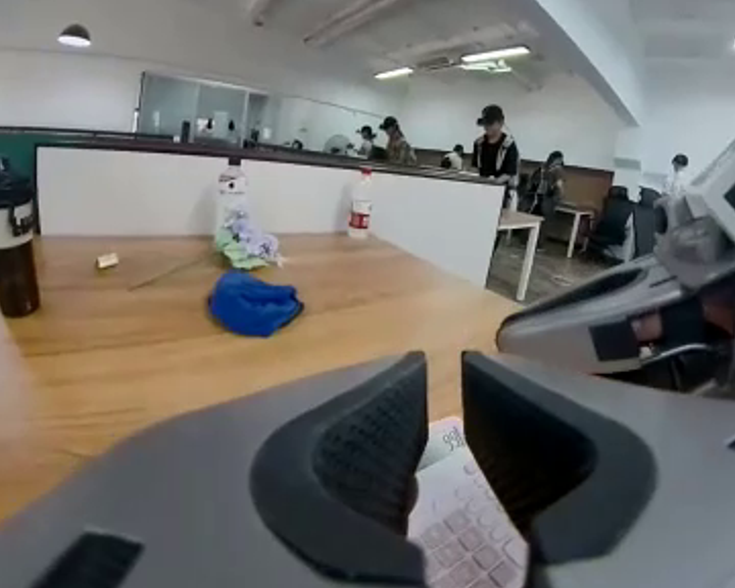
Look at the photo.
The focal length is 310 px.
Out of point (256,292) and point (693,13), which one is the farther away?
Point (693,13) is further.
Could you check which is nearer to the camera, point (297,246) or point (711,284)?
Looks like point (711,284).
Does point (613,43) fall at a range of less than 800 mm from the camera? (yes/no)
No
